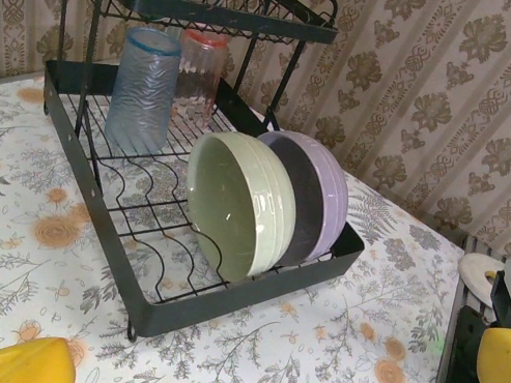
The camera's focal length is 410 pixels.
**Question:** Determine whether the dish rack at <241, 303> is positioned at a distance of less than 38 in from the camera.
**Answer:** Yes.

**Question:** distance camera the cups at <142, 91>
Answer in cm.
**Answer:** ~49.8 cm.

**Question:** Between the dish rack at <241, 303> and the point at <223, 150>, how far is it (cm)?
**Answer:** ~15.9 cm.

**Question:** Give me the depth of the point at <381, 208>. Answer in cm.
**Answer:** ~70.6 cm.

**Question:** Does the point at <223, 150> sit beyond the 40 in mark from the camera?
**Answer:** No.

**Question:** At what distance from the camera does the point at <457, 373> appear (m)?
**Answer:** ~0.465 m.

